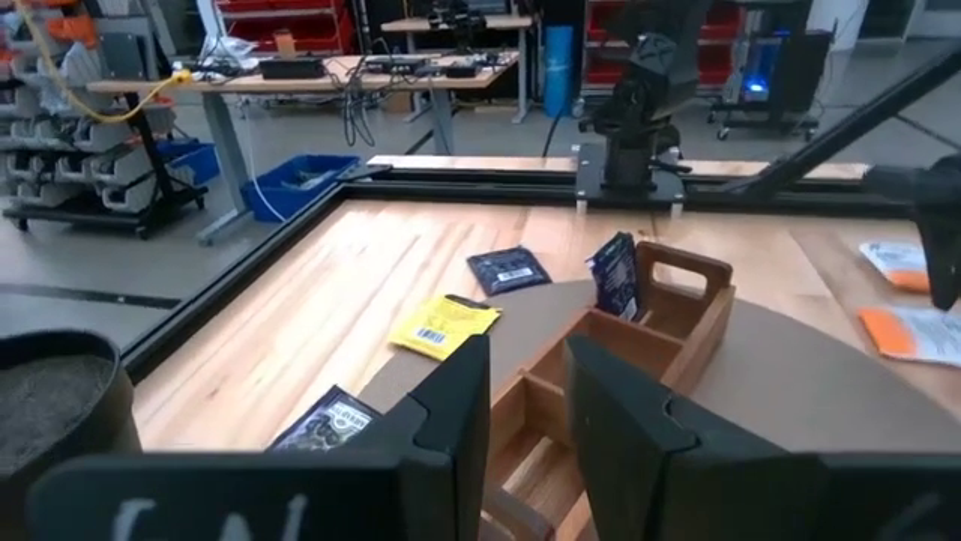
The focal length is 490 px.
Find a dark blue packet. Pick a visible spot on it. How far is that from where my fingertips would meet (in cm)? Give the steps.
Where the fingertips would meet: at (529, 360), depth ~ 11.0 cm
Dark blue packet: at (505, 269), depth ~ 46.6 cm
Forward = object depth - fingertip depth = 46.6 - 11.0 = 35.6 cm
Right of the fingertips ~ 1.0 cm
Down from the fingertips ~ -2.4 cm
Distance = sqrt(forward**2 + right**2 + down**2) = sqrt(35.6**2 + 1.0**2 + (-2.4)**2) = 35.7 cm
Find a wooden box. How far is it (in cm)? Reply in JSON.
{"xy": [542, 450], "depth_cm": 27.8}
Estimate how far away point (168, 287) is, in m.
2.132
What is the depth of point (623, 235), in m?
0.349
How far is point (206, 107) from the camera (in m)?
2.408
